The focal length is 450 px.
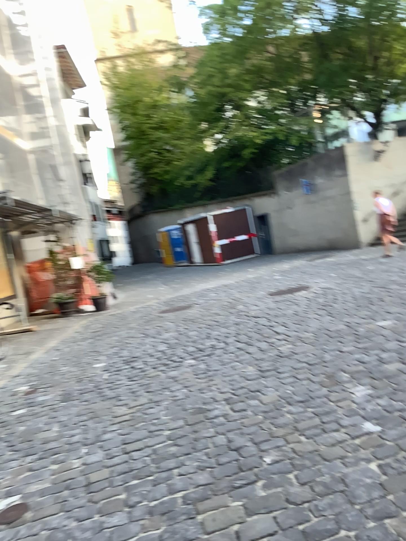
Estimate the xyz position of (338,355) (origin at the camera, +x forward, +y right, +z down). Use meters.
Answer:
(3.83, 1.16, 0.77)

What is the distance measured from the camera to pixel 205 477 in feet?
7.91

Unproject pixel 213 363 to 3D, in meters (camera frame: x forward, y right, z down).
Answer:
(4.38, 0.11, 0.97)

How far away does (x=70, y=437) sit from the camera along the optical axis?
3.36 metres

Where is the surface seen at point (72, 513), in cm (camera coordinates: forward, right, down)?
(239, -69, 132)

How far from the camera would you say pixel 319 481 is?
215 centimetres

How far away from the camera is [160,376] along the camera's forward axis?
433cm

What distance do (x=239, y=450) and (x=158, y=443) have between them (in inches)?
23.7

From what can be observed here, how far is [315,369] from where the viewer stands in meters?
3.61

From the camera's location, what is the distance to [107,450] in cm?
301

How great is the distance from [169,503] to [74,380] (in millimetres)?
2844

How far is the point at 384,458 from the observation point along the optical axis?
221 cm

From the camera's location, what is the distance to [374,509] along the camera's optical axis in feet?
6.16

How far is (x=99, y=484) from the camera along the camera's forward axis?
2607 millimetres

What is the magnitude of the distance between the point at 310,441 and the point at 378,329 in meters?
2.05
